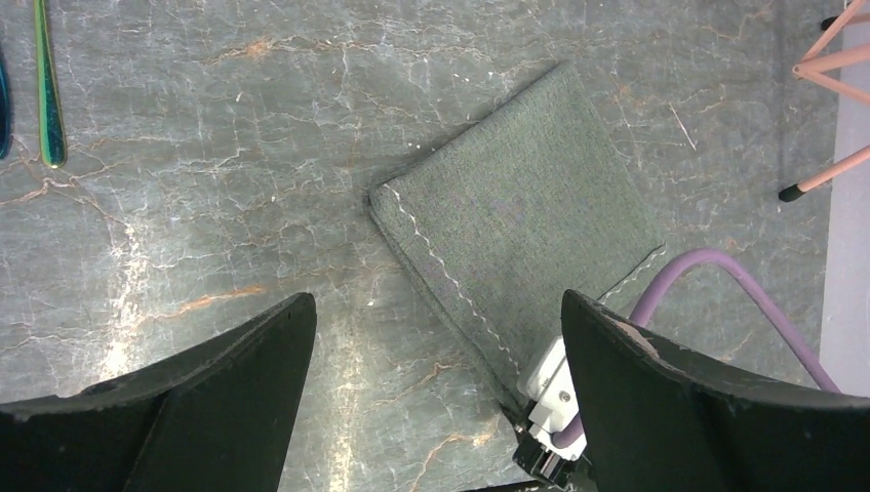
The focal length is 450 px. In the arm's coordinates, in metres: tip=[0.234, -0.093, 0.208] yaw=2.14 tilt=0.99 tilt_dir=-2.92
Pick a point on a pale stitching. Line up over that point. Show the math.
Pale stitching: pixel (403, 210)
Where the gripper would land: (316, 278)
Gap right in the image ~ 0.069 m
Gap up in the image ~ 0.052 m
Image right, in the arm's axes = (cos(yaw), sin(yaw)) = (cos(2.14), sin(2.14)) = (-0.539, 0.842)
Image up, in the arm's axes = (-sin(yaw), cos(yaw)) = (-0.842, -0.539)
Move = gap right * image right + gap up * image up = 0.069 * (-0.539, 0.842) + 0.052 * (-0.842, -0.539) = (-0.081, 0.030) m
Target = tip + move = (0.234, -0.093) + (-0.081, 0.030) = (0.153, -0.063) m
Length of the move = sqrt((-0.081)**2 + 0.030**2) = 0.086 m
Lined up to begin with (within 0.02 m)? 0.086 >= 0.02, so no
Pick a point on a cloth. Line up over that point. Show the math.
Cloth: pixel (515, 222)
Where the gripper would land: (316, 278)
Gap right in the image ~ 0.180 m
Gap up in the image ~ 0.046 m
Image right, in the arm's axes = (cos(yaw), sin(yaw)) = (cos(2.14), sin(2.14)) = (-0.539, 0.842)
Image up, in the arm's axes = (-sin(yaw), cos(yaw)) = (-0.842, -0.539)
Move = gap right * image right + gap up * image up = 0.180 * (-0.539, 0.842) + 0.046 * (-0.842, -0.539) = (-0.136, 0.127) m
Target = tip + move = (0.234, -0.093) + (-0.136, 0.127) = (0.098, 0.034) m
Length of the move = sqrt((-0.136)**2 + 0.127**2) = 0.186 m
Lined up to begin with (within 0.02 m)? 0.186 >= 0.02, so no
